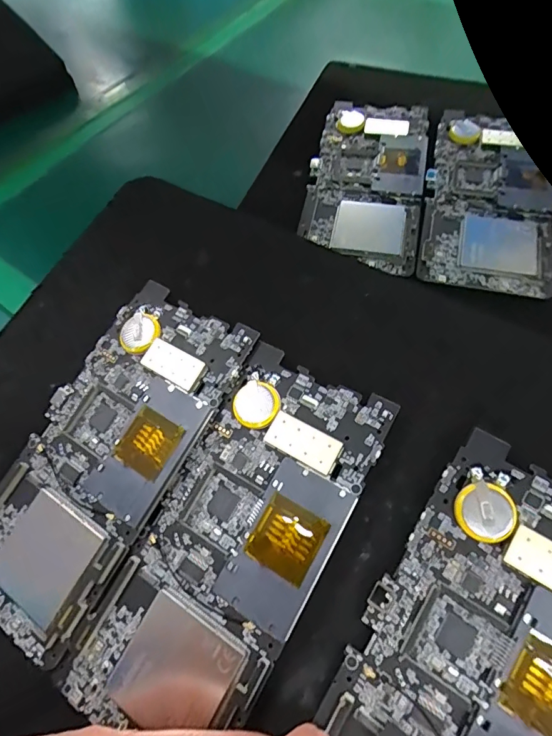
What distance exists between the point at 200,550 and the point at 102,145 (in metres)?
0.32

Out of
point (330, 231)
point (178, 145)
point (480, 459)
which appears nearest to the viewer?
point (480, 459)

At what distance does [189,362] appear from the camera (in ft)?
0.65

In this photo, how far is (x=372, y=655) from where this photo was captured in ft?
0.51

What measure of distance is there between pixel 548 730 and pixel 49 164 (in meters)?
0.41

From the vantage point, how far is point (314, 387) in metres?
0.19

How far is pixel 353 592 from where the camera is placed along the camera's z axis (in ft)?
0.55

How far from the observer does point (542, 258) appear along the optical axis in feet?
0.80

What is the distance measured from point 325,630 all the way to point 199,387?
0.11 metres

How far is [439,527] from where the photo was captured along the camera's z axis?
0.16m

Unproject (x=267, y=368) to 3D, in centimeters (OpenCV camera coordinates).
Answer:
(-0.4, 0.0, 19.6)

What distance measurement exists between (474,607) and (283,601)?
6.6 cm

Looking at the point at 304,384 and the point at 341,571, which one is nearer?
the point at 341,571

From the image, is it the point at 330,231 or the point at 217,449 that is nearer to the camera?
the point at 217,449

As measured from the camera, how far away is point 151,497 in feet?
0.59

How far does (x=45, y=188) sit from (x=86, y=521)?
0.26 meters

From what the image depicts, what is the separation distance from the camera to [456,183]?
27.7 centimetres

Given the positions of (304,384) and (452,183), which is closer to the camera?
(304,384)

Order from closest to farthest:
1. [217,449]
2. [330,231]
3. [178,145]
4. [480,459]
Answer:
[480,459], [217,449], [330,231], [178,145]

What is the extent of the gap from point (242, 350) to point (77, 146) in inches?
9.82

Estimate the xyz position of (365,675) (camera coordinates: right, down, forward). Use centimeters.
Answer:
(3.1, 10.6, 15.3)

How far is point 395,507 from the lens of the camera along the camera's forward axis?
0.18 m

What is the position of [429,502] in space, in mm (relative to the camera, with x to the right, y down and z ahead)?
(57, 50, 165)
